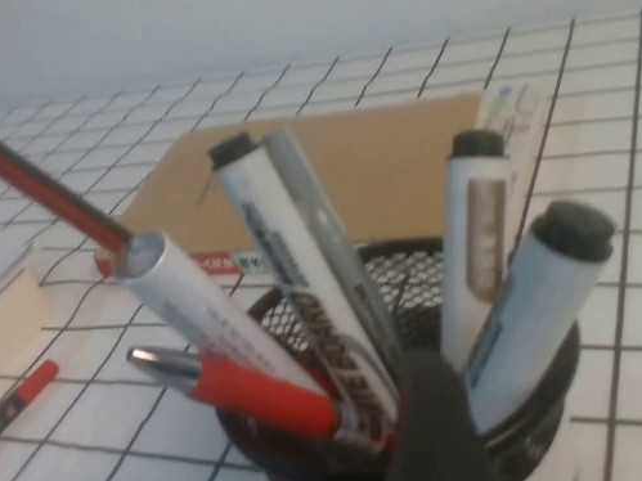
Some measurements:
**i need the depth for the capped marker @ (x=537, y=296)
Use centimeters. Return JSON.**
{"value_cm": 15.2}

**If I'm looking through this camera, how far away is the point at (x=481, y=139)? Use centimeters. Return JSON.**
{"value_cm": 20.2}

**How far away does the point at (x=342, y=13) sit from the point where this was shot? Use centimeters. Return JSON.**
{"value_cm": 67.4}

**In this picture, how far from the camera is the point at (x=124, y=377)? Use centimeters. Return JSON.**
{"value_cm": 37.8}

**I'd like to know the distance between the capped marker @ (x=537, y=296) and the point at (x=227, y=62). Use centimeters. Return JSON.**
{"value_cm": 63.3}

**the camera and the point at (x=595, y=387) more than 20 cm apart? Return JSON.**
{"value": true}

